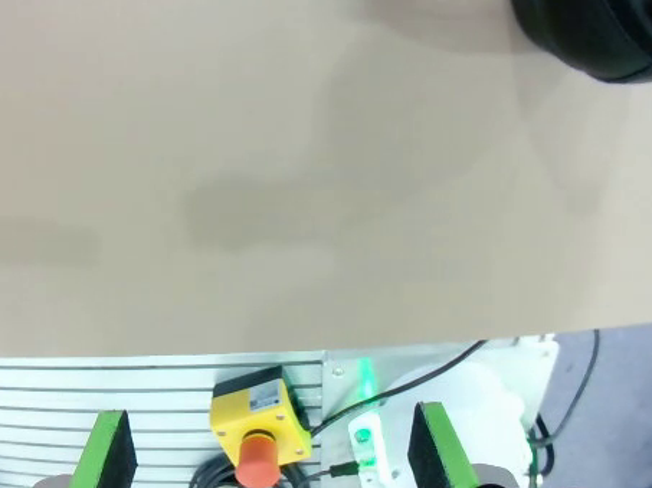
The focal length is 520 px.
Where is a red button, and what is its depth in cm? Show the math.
Location: (256, 468)
Opposite edges: (239, 461), (277, 461)
Span in pixels = 277 - 239 = 38 px
True span ~ 3.2 cm
Depth = focal length * true span / span in pixels = 520 * 3.2 / 38 = 43.8 cm
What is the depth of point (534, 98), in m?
0.228
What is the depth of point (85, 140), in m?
0.241
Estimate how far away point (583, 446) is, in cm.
166.7
